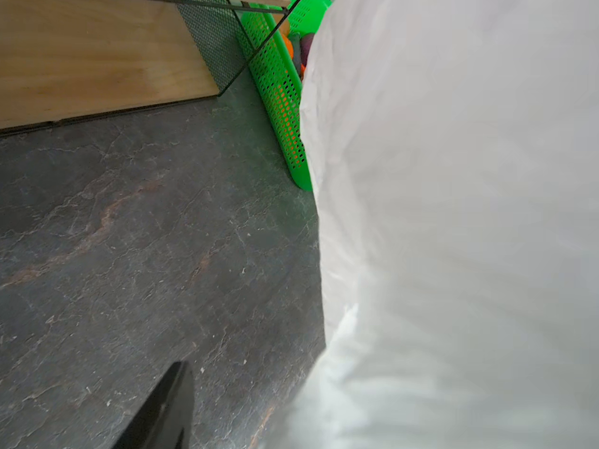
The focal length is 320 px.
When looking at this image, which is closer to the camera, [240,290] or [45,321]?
[45,321]

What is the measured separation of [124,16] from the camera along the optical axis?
355mm

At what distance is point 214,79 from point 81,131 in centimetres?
20.7

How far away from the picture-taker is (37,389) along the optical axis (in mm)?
226

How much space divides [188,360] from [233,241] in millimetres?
137

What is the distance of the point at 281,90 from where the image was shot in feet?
1.556

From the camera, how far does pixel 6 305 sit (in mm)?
223

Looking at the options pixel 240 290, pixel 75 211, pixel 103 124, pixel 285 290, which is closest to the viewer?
pixel 75 211

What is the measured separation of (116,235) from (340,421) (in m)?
0.248

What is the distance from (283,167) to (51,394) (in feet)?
1.266

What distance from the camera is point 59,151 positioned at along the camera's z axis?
0.908ft

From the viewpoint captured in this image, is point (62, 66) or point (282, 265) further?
point (282, 265)

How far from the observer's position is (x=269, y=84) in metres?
0.489

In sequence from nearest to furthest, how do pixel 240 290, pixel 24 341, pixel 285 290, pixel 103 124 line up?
pixel 24 341 → pixel 103 124 → pixel 240 290 → pixel 285 290

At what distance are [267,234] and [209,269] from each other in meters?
0.107

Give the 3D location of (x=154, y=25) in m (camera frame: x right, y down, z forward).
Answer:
(-0.193, -0.247, 0.385)

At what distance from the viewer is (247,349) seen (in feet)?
1.205

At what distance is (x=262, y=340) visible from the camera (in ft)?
1.264

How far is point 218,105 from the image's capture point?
17.70 inches

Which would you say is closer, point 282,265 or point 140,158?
point 140,158

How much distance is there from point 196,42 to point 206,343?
38.3cm

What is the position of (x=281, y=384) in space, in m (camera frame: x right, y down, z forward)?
(-0.024, 0.173, 0.387)

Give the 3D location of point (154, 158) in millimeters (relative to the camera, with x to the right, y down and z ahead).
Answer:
(-170, -72, 349)
